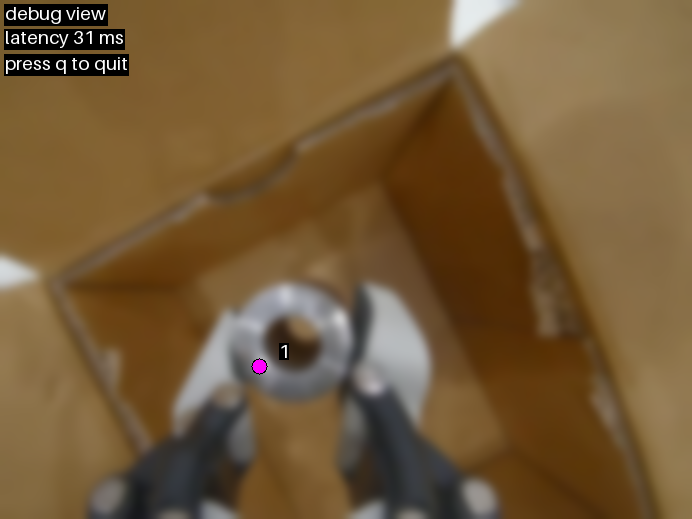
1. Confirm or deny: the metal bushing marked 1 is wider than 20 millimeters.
Yep.
